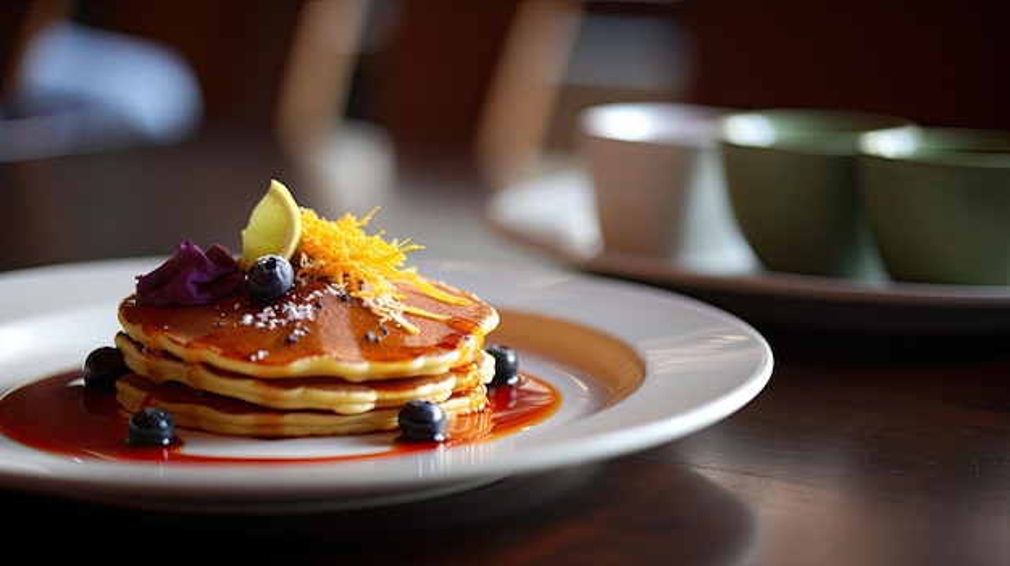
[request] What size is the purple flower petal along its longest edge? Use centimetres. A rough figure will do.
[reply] It comes to about 3 cm.
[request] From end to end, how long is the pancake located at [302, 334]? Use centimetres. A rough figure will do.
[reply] 10 cm or so.
